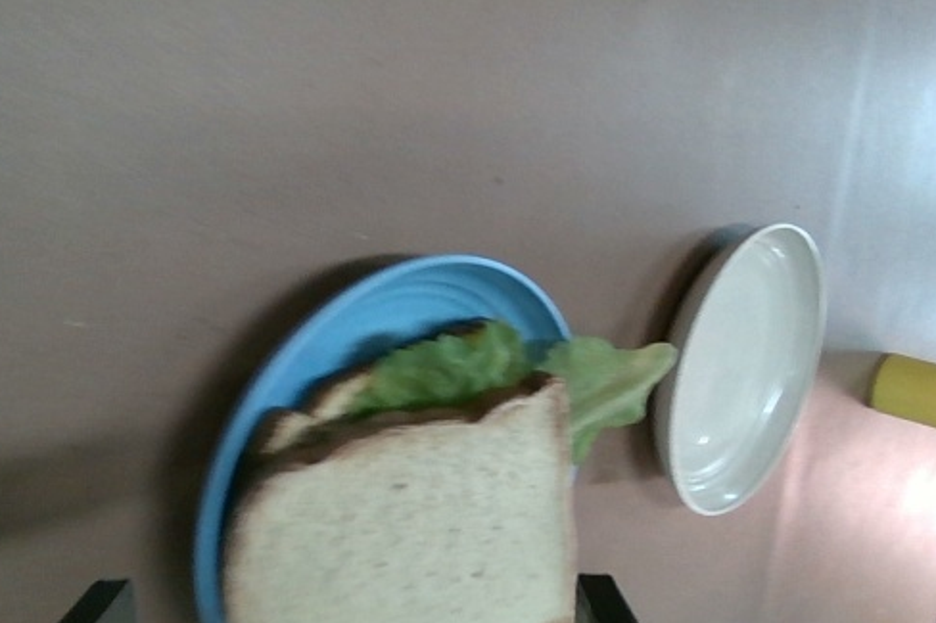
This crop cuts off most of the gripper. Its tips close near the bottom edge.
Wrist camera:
the top bread slice at pixel (403,545) lateral position vs fingertips: Right: 0.4 in
end effector advance needed to reach the top bread slice at pixel (403,545): 4.5 in
